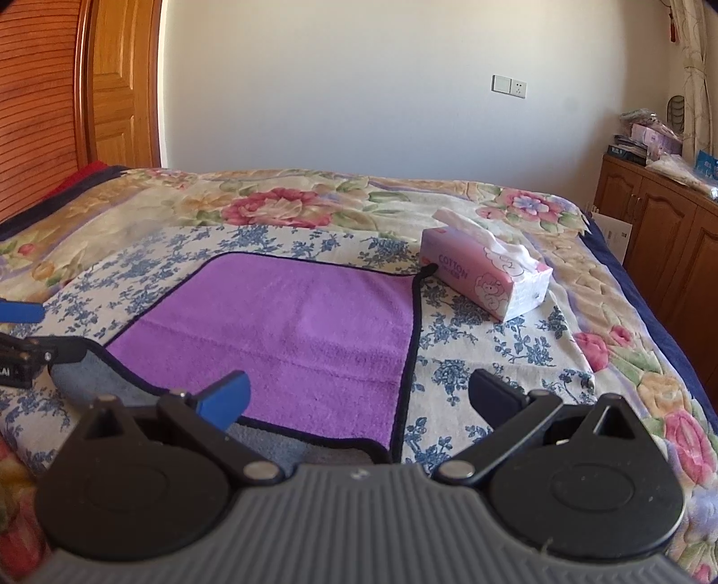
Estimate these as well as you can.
Am I right that the pink tissue box seen at column 485, row 281 is closer to the camera than the wooden door seen at column 121, row 90, or not? Return a boolean. Answer: true
Distance between pixel column 584, row 83 and the pink tissue box seen at column 485, row 281 please
Answer in inches. Answer: ~62.9 inches
how far away is pixel column 519, row 255 from the wooden door seen at column 121, row 90
Answer in inches. Answer: Straight line: 76.3 inches.
From the camera's viewpoint, is pixel column 335, row 449 closer in than pixel column 623, row 154? Return a boolean. Answer: true
Pixel column 328, row 59 vs pixel column 519, row 255: is the first one farther from the camera? Return a boolean. Answer: true
Checking: how far is pixel column 610, row 157 from my camera right now? Answer in inches. Answer: I'd estimate 47.0 inches.
Would you say pixel column 572, row 110 sits under 21 inches away from the camera? Return a boolean. Answer: false
Find the distance between pixel column 584, row 83 and the camera. Answer in inches. Answer: Pixel column 584, row 83 sits about 43.4 inches away.
